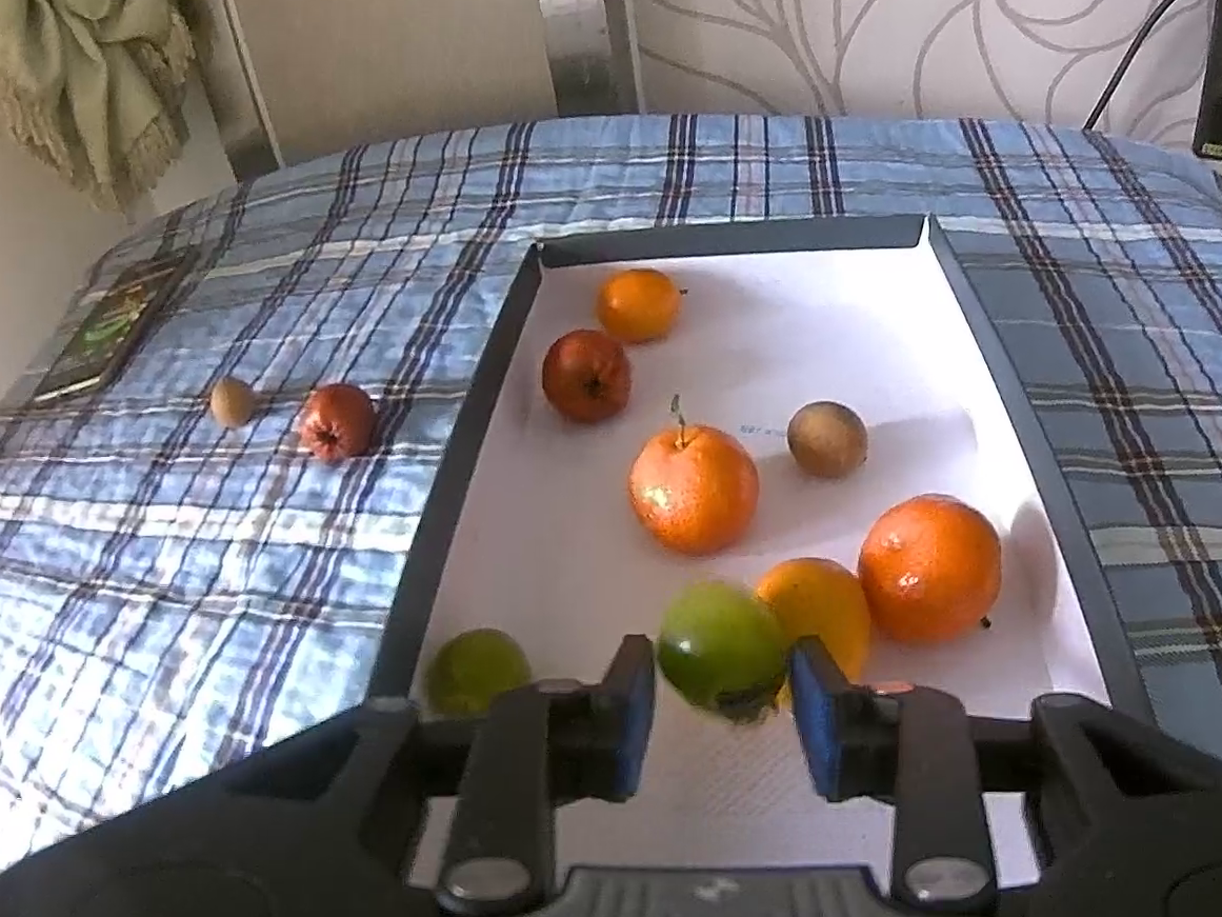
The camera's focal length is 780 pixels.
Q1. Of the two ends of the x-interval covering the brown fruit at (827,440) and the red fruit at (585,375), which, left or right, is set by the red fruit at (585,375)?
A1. left

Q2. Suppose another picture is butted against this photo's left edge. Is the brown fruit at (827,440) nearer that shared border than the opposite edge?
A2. no

